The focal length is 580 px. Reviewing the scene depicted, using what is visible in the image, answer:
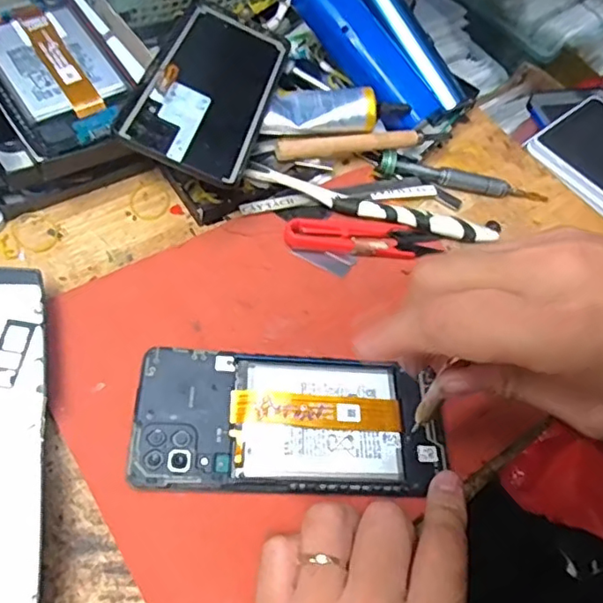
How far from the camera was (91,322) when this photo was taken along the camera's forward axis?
1.032ft

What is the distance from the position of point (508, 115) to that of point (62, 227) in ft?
1.533

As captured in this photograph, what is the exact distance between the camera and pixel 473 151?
44.3cm

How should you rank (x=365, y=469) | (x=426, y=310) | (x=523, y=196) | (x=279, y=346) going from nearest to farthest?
1. (x=426, y=310)
2. (x=365, y=469)
3. (x=279, y=346)
4. (x=523, y=196)

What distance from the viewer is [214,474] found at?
0.281m

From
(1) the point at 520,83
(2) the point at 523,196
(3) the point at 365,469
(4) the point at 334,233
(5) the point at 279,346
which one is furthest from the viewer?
(1) the point at 520,83

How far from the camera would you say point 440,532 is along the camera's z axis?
25.7 centimetres

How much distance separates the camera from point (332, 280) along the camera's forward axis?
14.02 inches

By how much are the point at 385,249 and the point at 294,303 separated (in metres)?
0.070

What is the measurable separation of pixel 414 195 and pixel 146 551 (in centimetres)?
27.6

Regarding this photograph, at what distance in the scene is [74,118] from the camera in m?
0.329

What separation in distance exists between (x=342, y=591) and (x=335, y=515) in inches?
1.14

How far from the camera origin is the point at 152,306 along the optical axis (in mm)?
327

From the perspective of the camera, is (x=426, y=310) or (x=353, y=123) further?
(x=353, y=123)

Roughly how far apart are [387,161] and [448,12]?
350mm

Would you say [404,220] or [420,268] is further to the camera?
[404,220]

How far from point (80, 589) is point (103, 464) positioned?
0.054 meters

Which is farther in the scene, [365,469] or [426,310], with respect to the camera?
[365,469]

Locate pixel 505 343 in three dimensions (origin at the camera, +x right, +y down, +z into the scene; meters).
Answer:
(0.070, 0.014, 0.200)

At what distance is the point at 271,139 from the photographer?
38.7 centimetres

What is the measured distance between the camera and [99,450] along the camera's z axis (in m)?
0.284

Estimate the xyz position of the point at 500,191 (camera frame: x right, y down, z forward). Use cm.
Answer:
(14.1, -7.8, 41.4)

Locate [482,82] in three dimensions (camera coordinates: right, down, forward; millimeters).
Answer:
(196, -237, 630)
